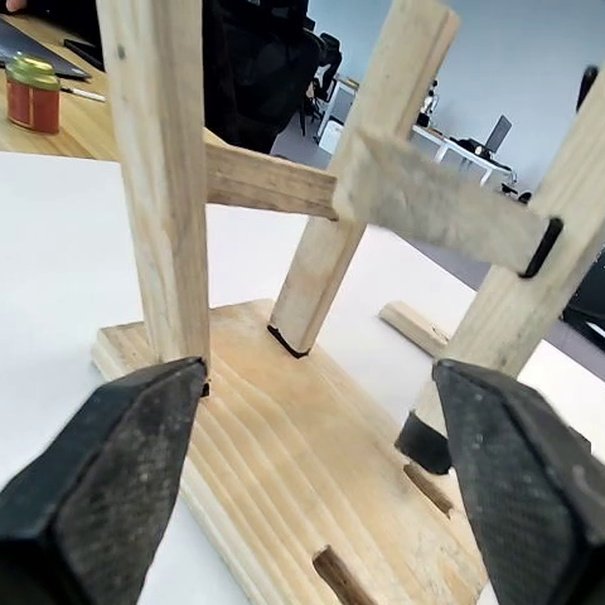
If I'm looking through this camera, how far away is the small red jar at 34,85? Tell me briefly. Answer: Roughly 42 cm.
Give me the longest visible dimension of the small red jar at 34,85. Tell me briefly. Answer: Estimated 8 cm.
